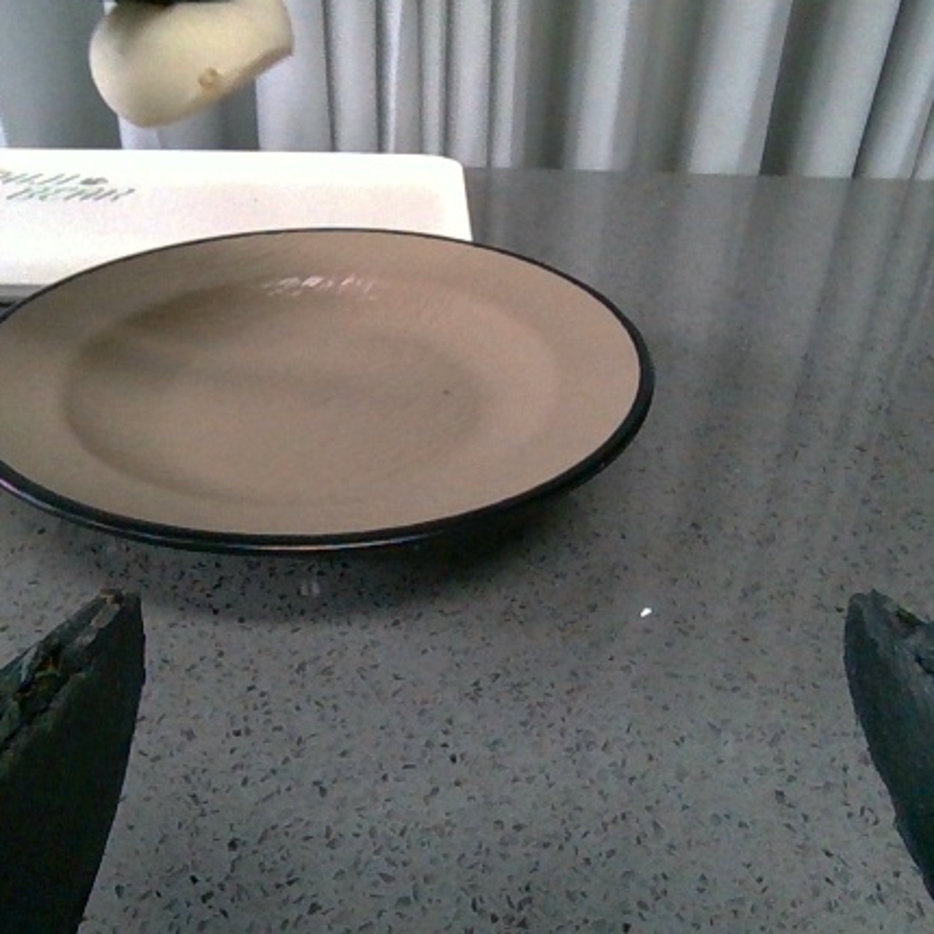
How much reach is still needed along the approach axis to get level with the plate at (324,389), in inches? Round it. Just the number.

8

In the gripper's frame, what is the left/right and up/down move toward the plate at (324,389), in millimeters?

left by 39 / down by 82

